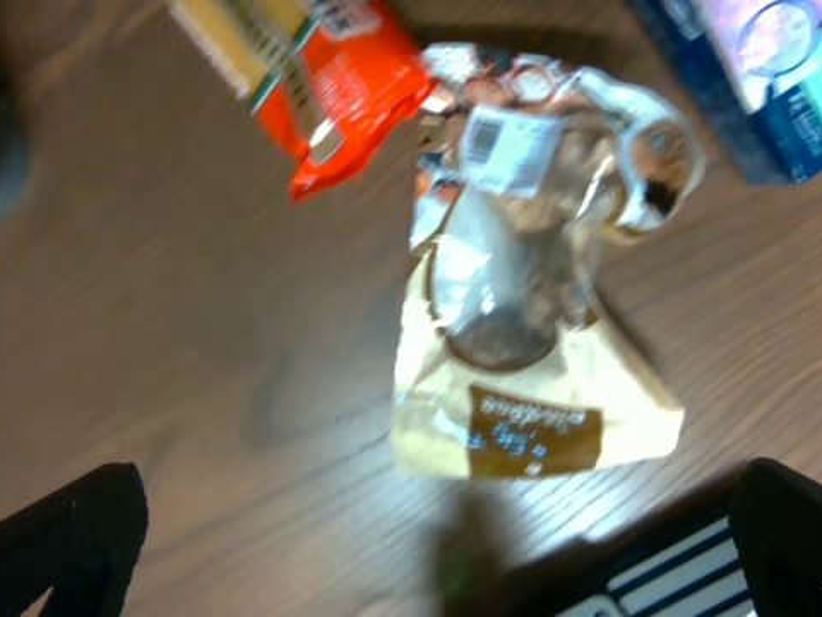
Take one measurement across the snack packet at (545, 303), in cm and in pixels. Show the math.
Physical size ≈ 20.2 cm
Edge pixels: (532, 474), (564, 64)
Apparent size = √((564 − 532)² + (474 − 64)²) = 411 px
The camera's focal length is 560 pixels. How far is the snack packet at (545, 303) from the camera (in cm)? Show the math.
Distance from the camera = focal length × physical size / apparent size = 560 × 20.2 / 411 = 27.5 cm
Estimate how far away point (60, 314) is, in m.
0.31
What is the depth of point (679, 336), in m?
0.30
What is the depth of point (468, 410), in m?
0.30
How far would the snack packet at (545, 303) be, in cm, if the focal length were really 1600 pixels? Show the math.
Distance from the camera = focal length × physical size / apparent size = 1600 × 20.2 / 411 = 78.6 cm
